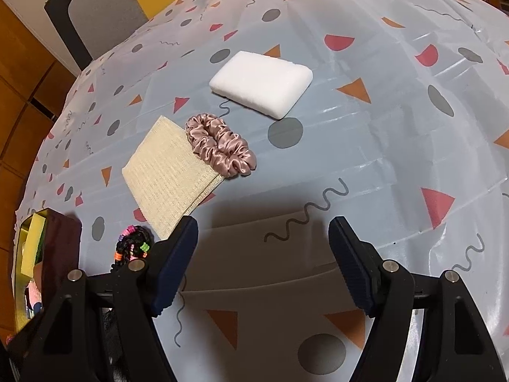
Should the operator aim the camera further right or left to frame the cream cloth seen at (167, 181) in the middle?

left

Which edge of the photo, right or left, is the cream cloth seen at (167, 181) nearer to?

left

